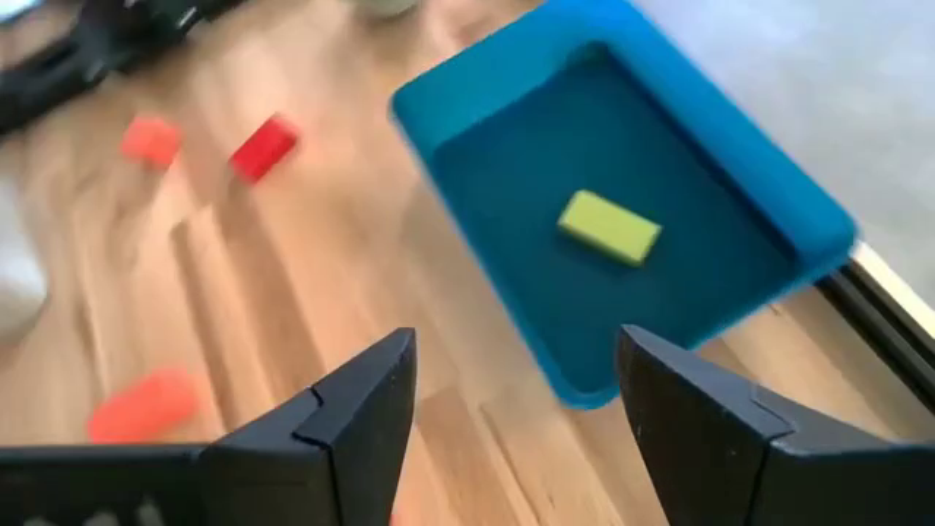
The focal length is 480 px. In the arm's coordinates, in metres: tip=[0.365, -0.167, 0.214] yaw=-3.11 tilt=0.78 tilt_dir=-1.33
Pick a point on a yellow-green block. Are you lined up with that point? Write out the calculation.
Yellow-green block: at (602, 224)
Where the gripper would land if it went straight down: (558, 421)
Offset right in the image: about 0.039 m
Offset up in the image: about 0.127 m
Image right, in the arm's axes = (cos(yaw), sin(yaw)) = (cos(-3.11), sin(-3.11)) = (-1.000, -0.032)
Image up, in the arm's axes = (-sin(yaw), cos(yaw)) = (0.032, -1.000)
Move = offset right * image right + offset up * image up = 0.039 * (-1.000, -0.032) + 0.127 * (0.032, -1.000) = (-0.035, -0.128) m
Goal = tip + move = (0.365, -0.167) + (-0.035, -0.128) = (0.330, -0.295) m
Distance to move = sqrt((-0.035)^2 + (-0.128)^2) = 0.133 m
Lined up (within 0.02 m)? 0.133 >= 0.02, so no
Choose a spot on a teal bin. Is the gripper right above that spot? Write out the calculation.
Teal bin: at (570, 108)
Where the gripper would land if it went straight down: (558, 421)
Offset right in the image: about 0.025 m
Offset up in the image: about 0.236 m
Image right, in the arm's axes = (cos(yaw), sin(yaw)) = (cos(-3.11), sin(-3.11)) = (-1.000, -0.032)
Image up, in the arm's axes = (-sin(yaw), cos(yaw)) = (0.032, -1.000)
Move = offset right * image right + offset up * image up = 0.025 * (-1.000, -0.032) + 0.236 * (0.032, -1.000) = (-0.017, -0.237) m
Goal = tip + move = (0.365, -0.167) + (-0.017, -0.237) = (0.348, -0.404) m
Distance to move = sqrt((-0.017)^2 + (-0.237)^2) = 0.238 m
Lined up (within 0.02 m)? 0.238 >= 0.02, so no
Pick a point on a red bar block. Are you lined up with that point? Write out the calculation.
Red bar block: at (271, 143)
Where the gripper would land if it went straight down: (558, 421)
Offset right in the image: about -0.232 m
Offset up in the image: about 0.230 m
Image right, in the arm's axes = (cos(yaw), sin(yaw)) = (cos(-3.11), sin(-3.11)) = (-1.000, -0.032)
Image up, in the arm's axes = (-sin(yaw), cos(yaw)) = (0.032, -1.000)
Move = offset right * image right + offset up * image up = -0.232 * (-1.000, -0.032) + 0.230 * (0.032, -1.000) = (0.239, -0.223) m
Goal = tip + move = (0.365, -0.167) + (0.239, -0.223) = (0.604, -0.390) m
Distance to move = sqrt(0.239^2 + (-0.223)^2) = 0.327 m
Lined up (within 0.02 m)? 0.327 >= 0.02, so no
